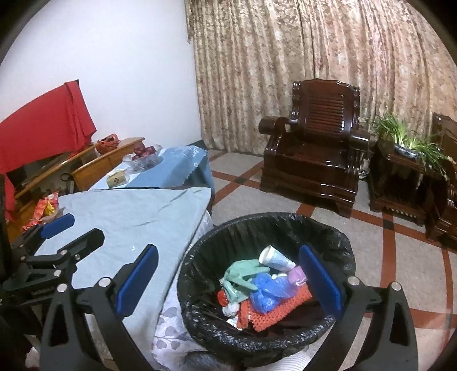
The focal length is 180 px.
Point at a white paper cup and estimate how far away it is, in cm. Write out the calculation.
Pixel: (275, 260)
Edge pixels: (271, 268), (282, 253)
Apparent span = sqrt((282 - 271)^2 + (268 - 253)^2) = 19 px
True span ≈ 4.3 cm
Depth = focal length * true span / apparent span = 180 * 4.3 / 19 = 40.7 cm
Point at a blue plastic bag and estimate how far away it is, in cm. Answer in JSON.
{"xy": [267, 288], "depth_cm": 31.9}
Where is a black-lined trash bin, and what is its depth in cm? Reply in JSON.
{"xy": [200, 254], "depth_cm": 36.4}
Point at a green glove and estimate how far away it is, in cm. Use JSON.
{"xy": [241, 272], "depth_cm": 38.8}
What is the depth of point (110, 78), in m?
1.294
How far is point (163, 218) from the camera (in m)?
0.511
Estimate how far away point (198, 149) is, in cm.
119.7
